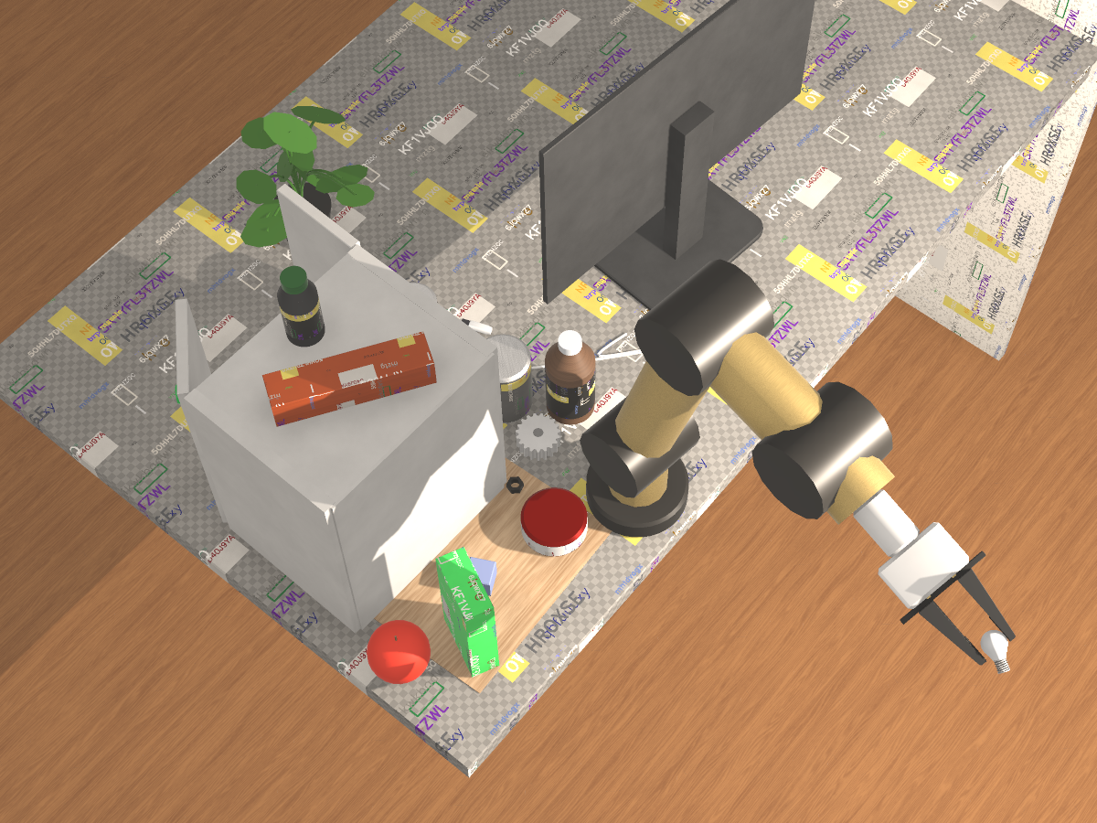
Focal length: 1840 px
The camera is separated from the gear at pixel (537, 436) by 2.43 m.
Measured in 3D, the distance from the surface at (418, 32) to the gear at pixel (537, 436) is 0.73 m.
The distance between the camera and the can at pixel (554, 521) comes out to 2.33 m.
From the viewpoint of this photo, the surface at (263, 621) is 3.24 m away.
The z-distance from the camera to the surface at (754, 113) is 2.52 m.
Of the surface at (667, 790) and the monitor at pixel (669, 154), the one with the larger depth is the surface at (667, 790).
